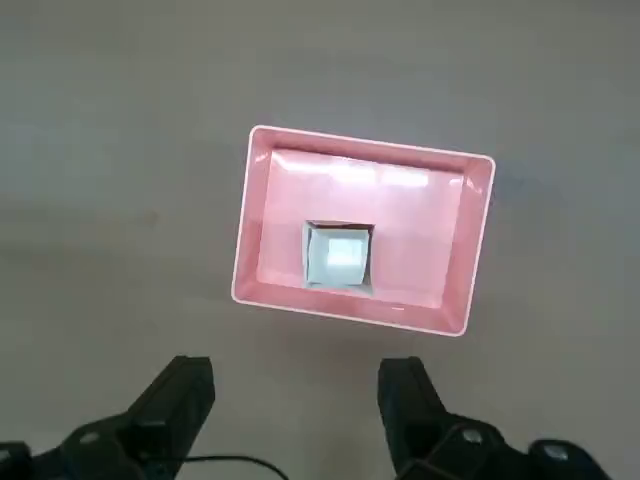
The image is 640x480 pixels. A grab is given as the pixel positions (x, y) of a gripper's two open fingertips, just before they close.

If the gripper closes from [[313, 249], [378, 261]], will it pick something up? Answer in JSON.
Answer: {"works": false, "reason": "finger_hits_object"}

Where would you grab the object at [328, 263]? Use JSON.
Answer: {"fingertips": [[301, 252], [370, 256]]}

